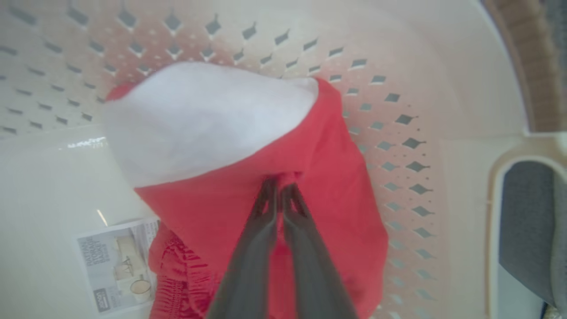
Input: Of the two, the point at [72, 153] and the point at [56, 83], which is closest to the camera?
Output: The point at [56, 83]
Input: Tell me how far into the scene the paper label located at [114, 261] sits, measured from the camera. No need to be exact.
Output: 6 in
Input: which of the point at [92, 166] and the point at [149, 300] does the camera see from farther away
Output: The point at [149, 300]
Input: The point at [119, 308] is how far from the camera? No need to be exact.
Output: 7 in
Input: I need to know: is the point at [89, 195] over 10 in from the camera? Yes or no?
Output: No
